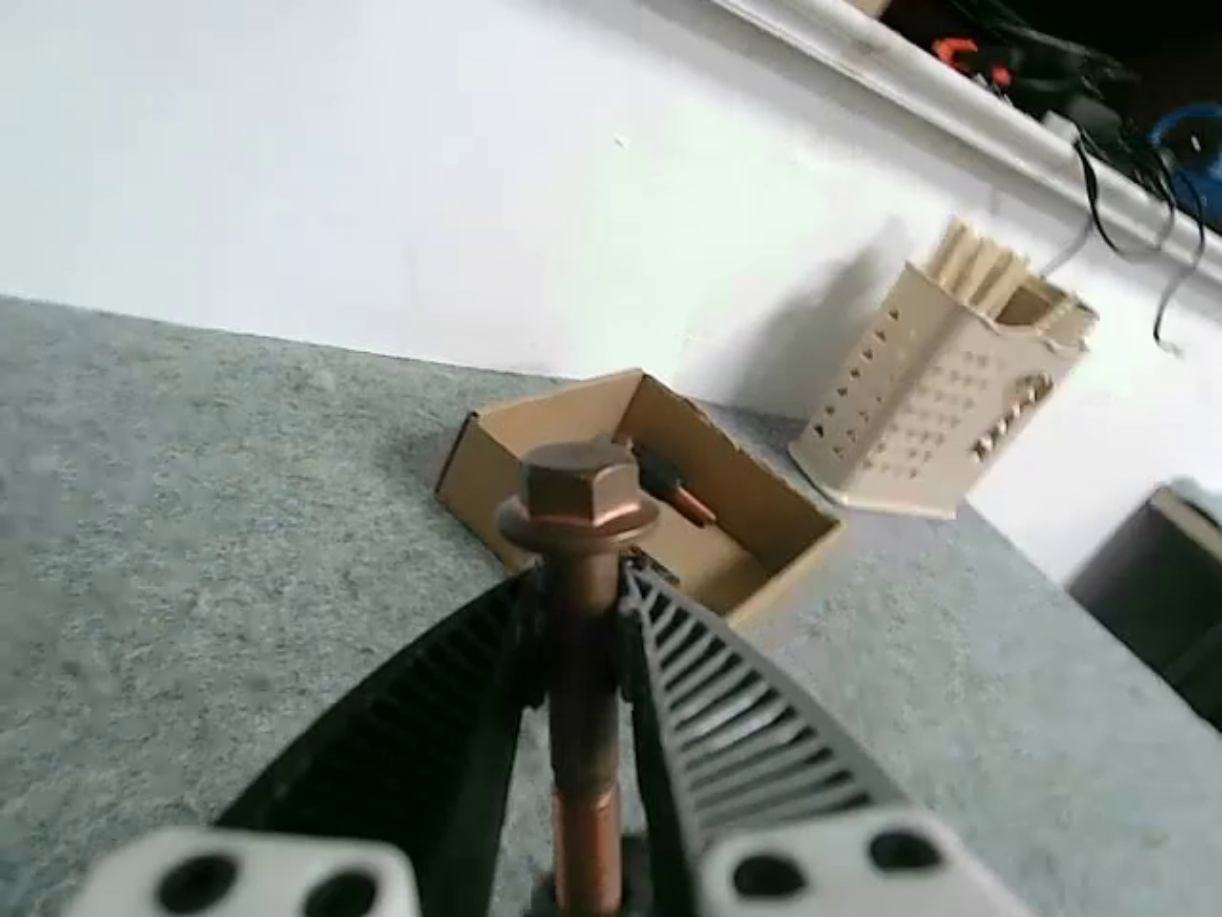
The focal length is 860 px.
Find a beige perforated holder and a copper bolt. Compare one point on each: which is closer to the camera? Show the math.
Beige perforated holder: at (944, 381), depth ≈ 60.2 cm
Copper bolt: at (579, 507), depth ≈ 11.9 cm
Comparison: 11.9 < 60.2
Answer: copper bolt
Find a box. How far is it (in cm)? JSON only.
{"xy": [736, 564], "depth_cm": 49.9}
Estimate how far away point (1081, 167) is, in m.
0.623
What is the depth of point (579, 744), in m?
0.128
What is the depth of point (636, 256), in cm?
54.6
